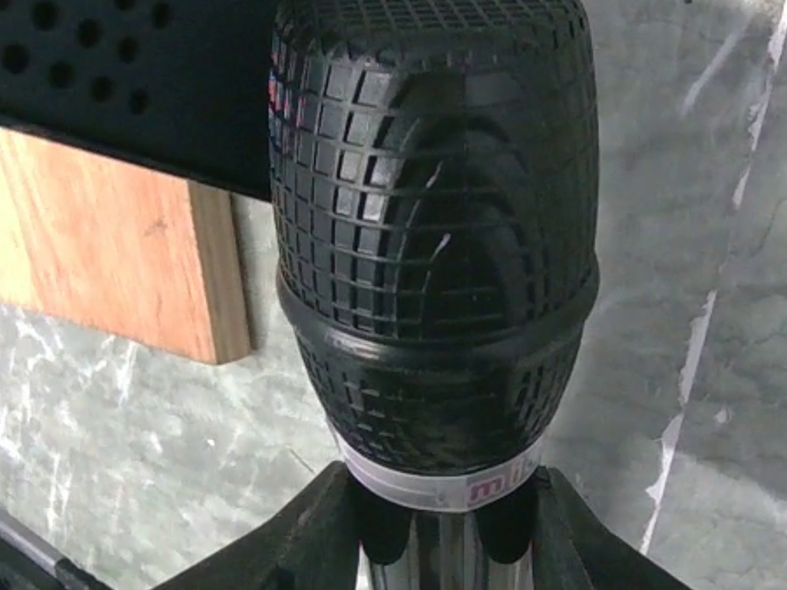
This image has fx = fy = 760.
Looking at the image, how far left or right of the fingertips is the wooden block? No need to be exact. 15 centimeters to the left
